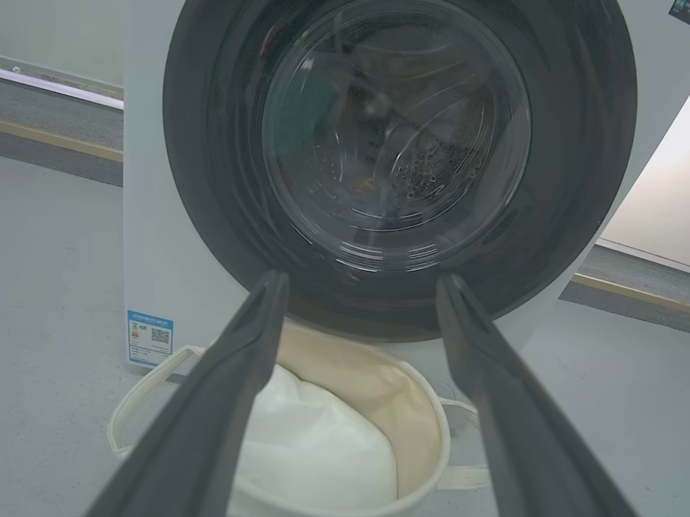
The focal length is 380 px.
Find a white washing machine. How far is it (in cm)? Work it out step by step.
Position in the image: (395, 128)
Opposite edges: (124, 177), (635, 177)
Size in the image = 635 - 124 = 511 px
Actual size ≈ 62.6 cm
Depth = focal length × actual size / size in the image = 380 × 62.6 / 511 = 46.6 cm
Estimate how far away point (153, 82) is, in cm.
41.0
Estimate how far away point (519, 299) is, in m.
0.474
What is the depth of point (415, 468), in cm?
47.6
